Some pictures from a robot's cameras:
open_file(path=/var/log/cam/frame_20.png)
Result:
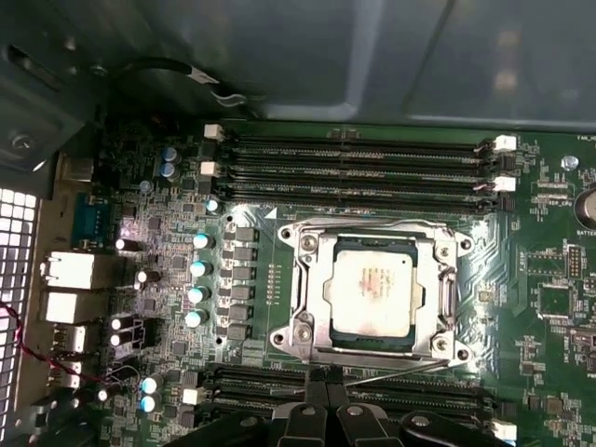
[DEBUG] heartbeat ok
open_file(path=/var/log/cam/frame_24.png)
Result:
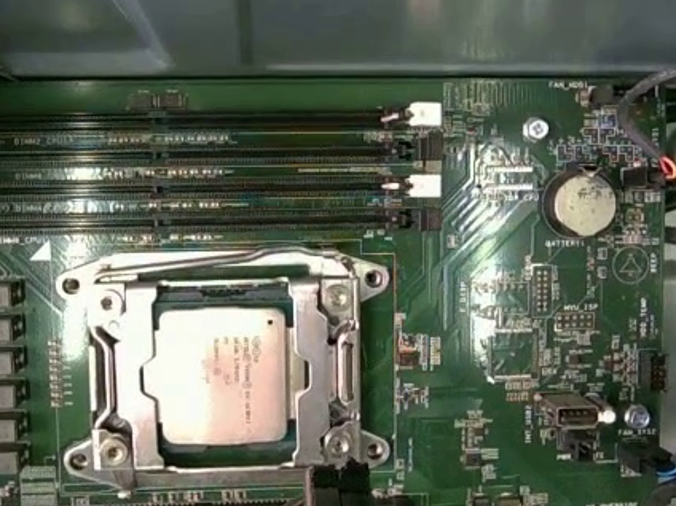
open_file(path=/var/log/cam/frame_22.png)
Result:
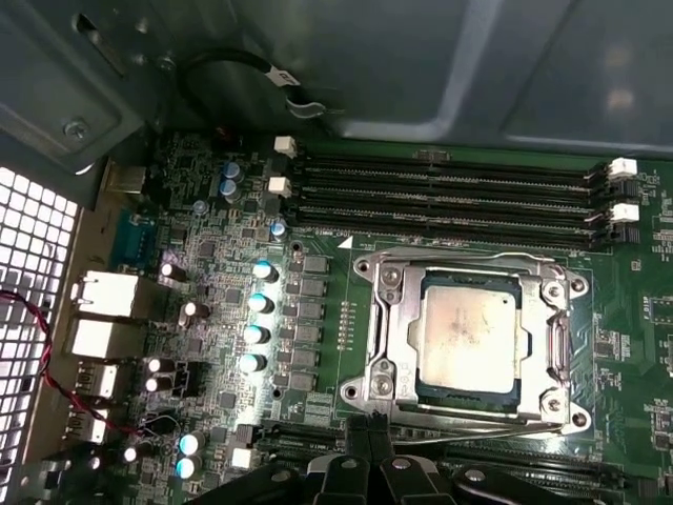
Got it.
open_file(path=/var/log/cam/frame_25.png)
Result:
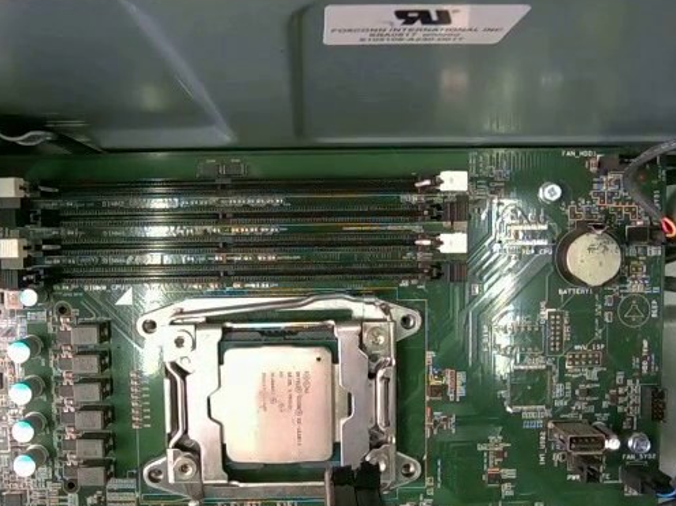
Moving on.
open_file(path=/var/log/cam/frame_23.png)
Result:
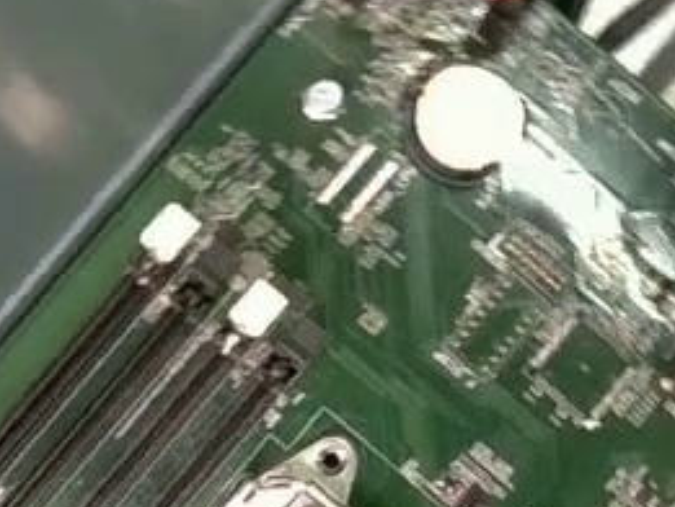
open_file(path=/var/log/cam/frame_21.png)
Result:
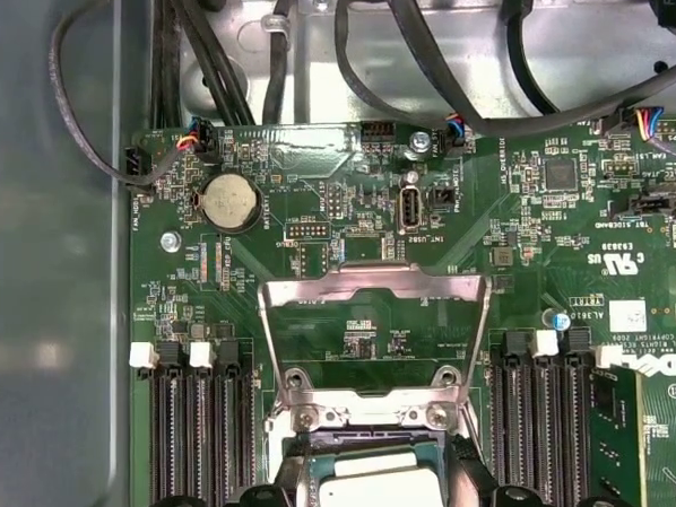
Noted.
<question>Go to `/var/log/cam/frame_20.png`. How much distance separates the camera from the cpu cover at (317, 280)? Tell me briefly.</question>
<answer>Estimated at 190 mm.</answer>
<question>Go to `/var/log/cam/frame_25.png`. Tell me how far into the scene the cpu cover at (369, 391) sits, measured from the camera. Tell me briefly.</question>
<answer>About 192 mm from the camera.</answer>
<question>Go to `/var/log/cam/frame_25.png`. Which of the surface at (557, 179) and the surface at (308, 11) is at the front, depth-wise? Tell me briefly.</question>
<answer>Should be the surface at (308, 11).</answer>
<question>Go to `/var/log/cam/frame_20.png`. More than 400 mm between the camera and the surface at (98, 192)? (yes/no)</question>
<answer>No.</answer>
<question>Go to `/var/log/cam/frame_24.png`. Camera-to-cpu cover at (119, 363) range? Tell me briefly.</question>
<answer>Roughly 188 mm from the viewpoint.</answer>
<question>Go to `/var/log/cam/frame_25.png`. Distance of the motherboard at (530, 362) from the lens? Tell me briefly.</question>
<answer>Estimated at 203 mm.</answer>
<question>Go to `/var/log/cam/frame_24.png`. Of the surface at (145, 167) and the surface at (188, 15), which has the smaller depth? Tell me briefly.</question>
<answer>Should be the surface at (188, 15).</answer>
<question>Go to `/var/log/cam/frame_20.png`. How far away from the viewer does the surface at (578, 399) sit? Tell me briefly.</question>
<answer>It's roughly 180 mm from the lens.</answer>
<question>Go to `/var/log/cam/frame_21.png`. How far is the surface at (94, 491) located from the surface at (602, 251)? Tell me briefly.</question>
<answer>Close to 197 mm.</answer>
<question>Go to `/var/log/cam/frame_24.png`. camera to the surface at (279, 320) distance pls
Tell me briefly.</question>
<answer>About 191 mm.</answer>
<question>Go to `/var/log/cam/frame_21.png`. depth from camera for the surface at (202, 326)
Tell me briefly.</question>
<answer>166 mm.</answer>
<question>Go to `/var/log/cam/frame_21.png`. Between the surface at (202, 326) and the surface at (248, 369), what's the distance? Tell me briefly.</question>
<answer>They're about 23 mm apart.</answer>
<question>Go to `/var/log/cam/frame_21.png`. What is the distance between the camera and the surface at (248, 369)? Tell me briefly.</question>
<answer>Close to 164 mm.</answer>
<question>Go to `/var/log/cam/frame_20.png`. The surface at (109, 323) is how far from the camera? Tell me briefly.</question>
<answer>Looks like 203 mm.</answer>
